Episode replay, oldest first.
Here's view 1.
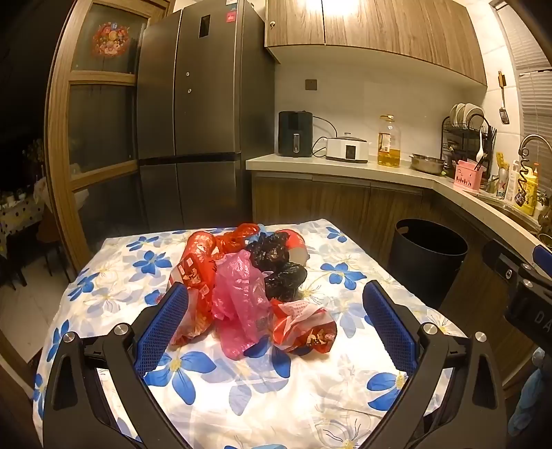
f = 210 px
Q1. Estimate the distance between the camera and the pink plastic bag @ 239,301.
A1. The camera is 24.2 cm from the pink plastic bag @ 239,301.

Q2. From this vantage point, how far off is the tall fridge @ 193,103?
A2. It's 87.1 cm away.

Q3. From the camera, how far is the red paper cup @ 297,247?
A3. That's 42.0 cm.

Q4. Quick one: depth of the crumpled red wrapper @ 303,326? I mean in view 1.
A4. Close to 24.4 cm.

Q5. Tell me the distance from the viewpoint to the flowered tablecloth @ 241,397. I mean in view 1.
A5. 18.9 cm.

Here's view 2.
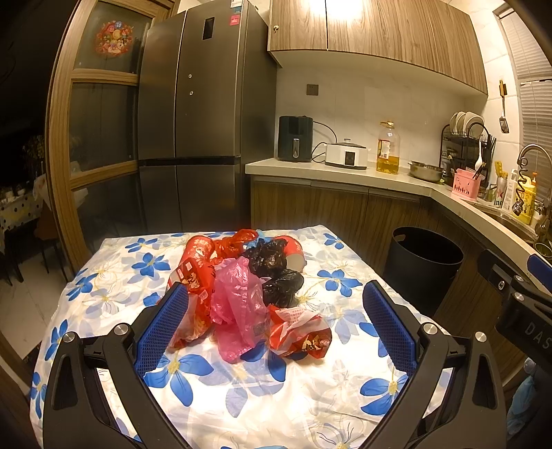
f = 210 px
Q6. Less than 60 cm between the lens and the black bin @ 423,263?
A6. Yes.

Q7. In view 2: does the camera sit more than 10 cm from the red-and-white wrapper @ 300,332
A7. Yes.

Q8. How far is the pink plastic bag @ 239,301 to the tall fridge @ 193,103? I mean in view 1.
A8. It comes to 100.1 cm.

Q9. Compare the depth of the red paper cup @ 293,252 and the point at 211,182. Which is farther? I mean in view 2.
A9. The point at 211,182 is deeper.

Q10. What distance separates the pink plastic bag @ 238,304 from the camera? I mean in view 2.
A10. Approximately 24.5 cm.

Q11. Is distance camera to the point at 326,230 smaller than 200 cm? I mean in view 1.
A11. Yes.

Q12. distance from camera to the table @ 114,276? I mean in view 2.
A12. Roughly 36.5 cm from the viewpoint.

